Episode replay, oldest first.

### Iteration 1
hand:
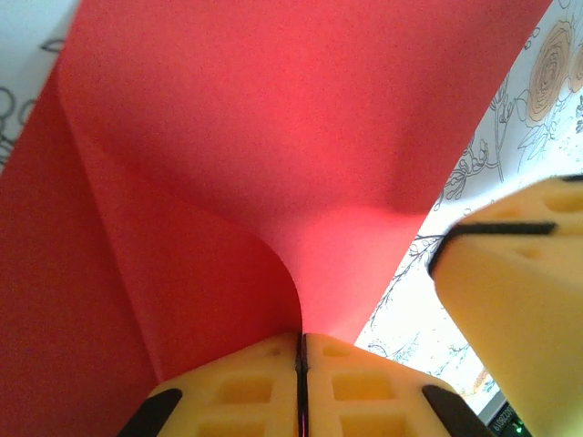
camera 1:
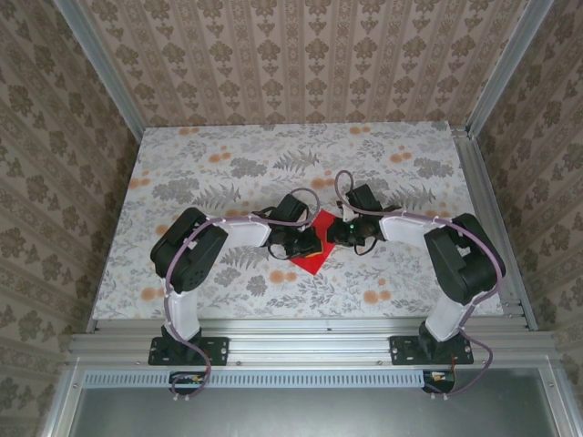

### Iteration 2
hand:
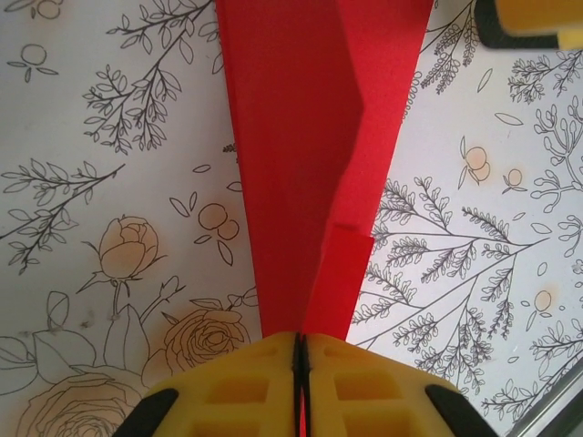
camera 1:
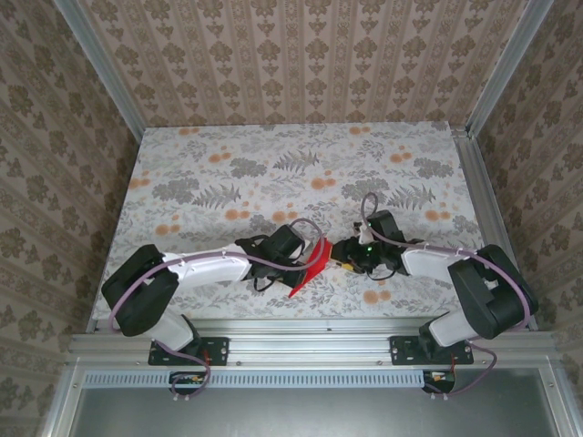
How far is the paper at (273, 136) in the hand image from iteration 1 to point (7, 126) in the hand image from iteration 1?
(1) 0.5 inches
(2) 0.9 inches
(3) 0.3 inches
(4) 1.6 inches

(4) 1.6 inches

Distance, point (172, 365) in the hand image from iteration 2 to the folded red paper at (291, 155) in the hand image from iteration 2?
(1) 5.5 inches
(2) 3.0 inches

(2) 3.0 inches

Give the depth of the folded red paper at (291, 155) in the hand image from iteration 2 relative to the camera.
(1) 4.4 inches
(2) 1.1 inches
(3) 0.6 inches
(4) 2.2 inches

(1) 4.4 inches

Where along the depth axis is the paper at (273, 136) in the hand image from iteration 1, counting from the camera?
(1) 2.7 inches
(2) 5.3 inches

(1) 2.7 inches

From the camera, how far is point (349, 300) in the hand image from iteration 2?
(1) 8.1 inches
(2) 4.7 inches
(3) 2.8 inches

(2) 4.7 inches

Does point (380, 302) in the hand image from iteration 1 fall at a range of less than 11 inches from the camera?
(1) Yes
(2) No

(1) Yes

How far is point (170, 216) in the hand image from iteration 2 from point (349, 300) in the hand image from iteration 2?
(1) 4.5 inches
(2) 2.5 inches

(2) 2.5 inches

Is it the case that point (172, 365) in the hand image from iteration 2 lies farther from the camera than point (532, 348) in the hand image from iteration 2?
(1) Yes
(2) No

(2) No

